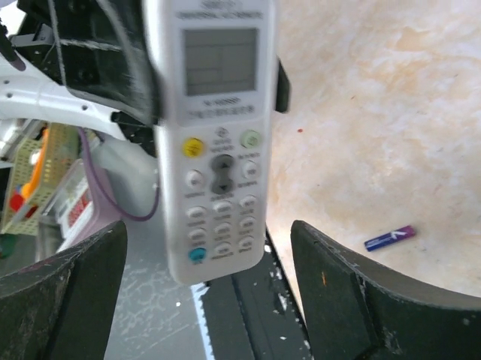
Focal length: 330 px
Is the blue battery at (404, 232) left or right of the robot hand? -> right
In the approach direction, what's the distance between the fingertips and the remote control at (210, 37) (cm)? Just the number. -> 3
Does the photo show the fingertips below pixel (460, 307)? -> no
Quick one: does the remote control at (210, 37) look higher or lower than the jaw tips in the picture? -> higher
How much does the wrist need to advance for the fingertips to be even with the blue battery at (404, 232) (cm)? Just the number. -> 7
